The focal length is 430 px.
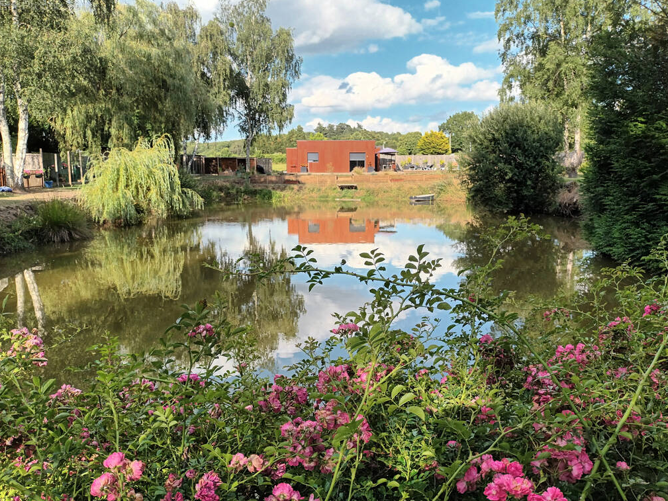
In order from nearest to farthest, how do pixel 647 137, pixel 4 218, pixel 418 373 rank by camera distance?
pixel 418 373 → pixel 647 137 → pixel 4 218

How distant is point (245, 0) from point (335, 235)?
24180 millimetres

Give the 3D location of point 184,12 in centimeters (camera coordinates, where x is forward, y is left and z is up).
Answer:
(2842, 994, 1578)

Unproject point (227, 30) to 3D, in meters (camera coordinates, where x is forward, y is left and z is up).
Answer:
(29.86, 7.43, 15.31)

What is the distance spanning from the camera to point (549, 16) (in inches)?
868

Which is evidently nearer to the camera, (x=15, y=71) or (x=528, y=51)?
(x=15, y=71)

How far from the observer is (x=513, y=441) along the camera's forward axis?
4.96 ft

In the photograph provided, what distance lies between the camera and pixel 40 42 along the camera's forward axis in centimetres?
1227

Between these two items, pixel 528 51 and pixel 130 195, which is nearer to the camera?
pixel 130 195

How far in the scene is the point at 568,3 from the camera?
2143 cm

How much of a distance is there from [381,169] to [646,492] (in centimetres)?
4197

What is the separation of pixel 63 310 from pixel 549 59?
23.5m

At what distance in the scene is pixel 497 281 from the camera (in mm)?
7189

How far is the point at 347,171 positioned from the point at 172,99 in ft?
72.0

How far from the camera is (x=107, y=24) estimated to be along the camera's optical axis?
48.0 feet

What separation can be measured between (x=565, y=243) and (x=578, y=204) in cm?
575

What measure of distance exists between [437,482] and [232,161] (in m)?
39.0

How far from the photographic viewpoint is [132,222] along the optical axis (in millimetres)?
14666

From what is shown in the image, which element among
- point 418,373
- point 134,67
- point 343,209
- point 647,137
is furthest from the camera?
point 343,209

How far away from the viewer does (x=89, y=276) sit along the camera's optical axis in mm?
7890

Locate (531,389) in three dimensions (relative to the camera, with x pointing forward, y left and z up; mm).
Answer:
(1910, -864, -609)

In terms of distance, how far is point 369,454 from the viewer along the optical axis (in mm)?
1488

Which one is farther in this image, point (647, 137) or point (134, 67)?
point (134, 67)
